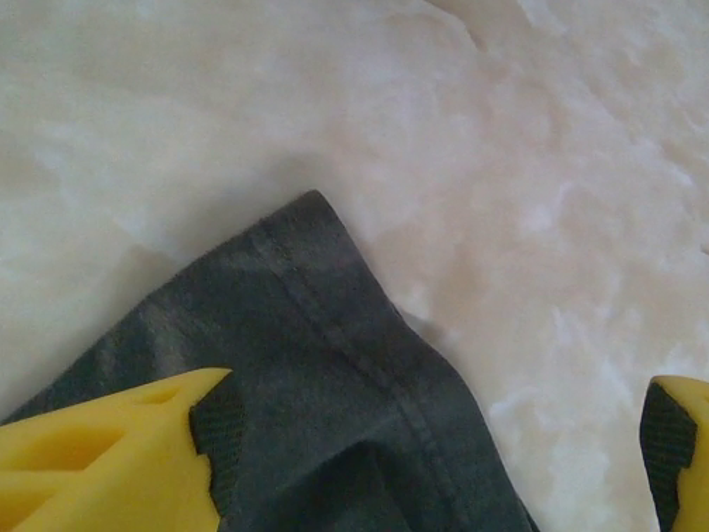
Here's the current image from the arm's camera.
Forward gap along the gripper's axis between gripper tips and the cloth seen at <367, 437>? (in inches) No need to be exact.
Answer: Around 2 inches to go.
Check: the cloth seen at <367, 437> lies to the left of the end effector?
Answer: Yes.
